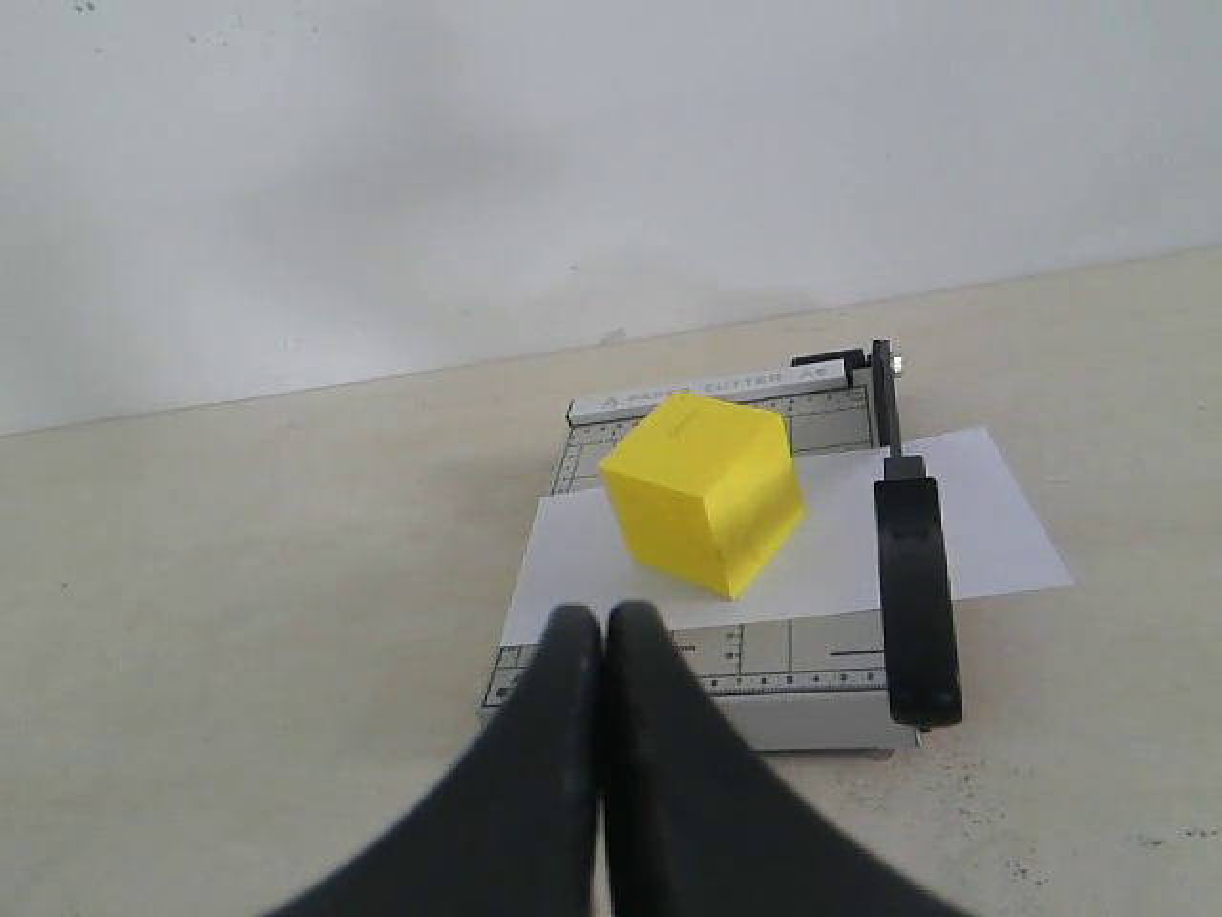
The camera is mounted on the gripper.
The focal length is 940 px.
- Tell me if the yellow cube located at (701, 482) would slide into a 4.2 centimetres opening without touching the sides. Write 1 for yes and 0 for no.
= 0
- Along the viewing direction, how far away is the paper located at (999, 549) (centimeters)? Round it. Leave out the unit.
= 43
